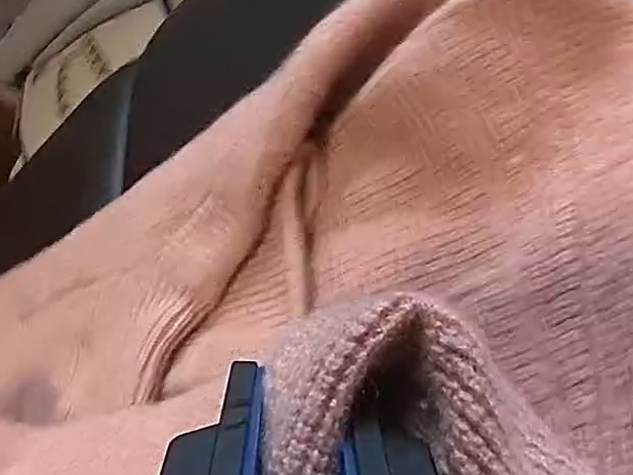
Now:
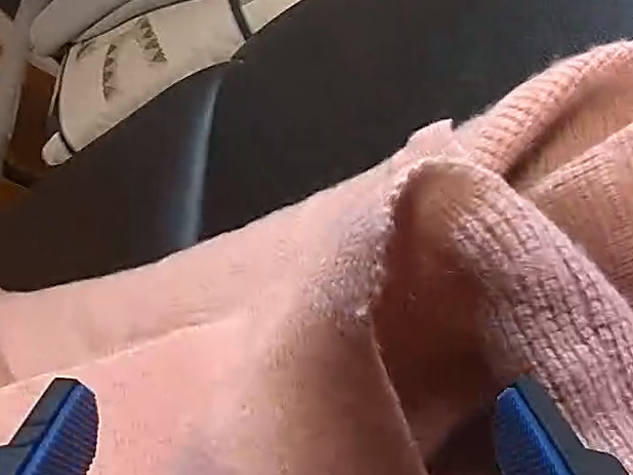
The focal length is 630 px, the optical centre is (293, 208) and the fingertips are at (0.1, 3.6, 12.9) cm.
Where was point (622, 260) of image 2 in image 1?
[444, 146]
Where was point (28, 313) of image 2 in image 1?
out of view
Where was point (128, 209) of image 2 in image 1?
[63, 205]
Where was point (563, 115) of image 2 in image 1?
[388, 26]
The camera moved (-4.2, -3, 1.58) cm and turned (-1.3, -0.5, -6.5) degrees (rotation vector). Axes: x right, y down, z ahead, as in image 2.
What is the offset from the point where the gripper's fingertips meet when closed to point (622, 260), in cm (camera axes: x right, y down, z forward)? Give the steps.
Match in image 1: (444, 146)
Lens distortion: too large to triangulate
Estimated depth ≈ 14.4 cm
Right of the camera ≈ 8.4 cm
Down from the camera ≈ 1.3 cm
Offset = (right, down, depth) - fingertips = (8.4, 1.3, 14.4) - (0.1, 3.6, 12.9) = (8.3, -2.3, 1.5) cm
Between the fingers? no
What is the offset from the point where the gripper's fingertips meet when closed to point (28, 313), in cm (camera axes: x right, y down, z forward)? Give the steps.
Match in image 1: out of view, so can't triangulate
Estimated depth ≈ 33.0 cm
Right of the camera ≈ -15.0 cm
Down from the camera ≈ 5.9 cm
Offset = (right, down, depth) - fingertips = (-15.0, 5.9, 33.0) - (0.1, 3.6, 12.9) = (-15.1, 2.3, 20.1) cm
Between the fingers? no
